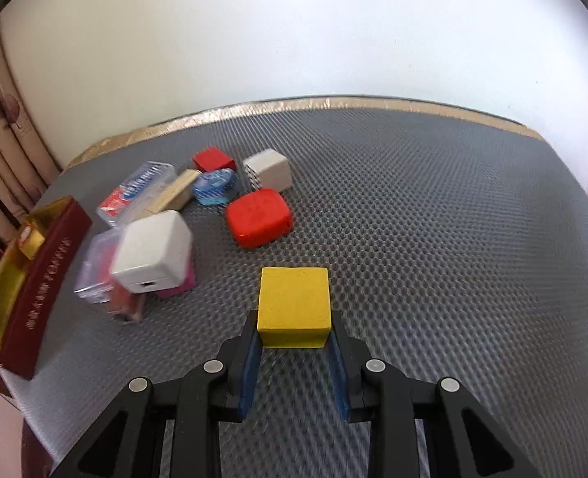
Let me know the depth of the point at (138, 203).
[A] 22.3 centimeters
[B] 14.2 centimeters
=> A
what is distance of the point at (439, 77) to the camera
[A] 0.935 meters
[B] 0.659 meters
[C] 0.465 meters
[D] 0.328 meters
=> D
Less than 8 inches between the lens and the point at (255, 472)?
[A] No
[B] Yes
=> B
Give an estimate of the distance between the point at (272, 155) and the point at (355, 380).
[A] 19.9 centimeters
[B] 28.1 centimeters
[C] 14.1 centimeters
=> A
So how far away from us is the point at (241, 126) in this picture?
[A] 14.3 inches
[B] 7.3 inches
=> A
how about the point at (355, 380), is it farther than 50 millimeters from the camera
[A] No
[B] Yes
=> B
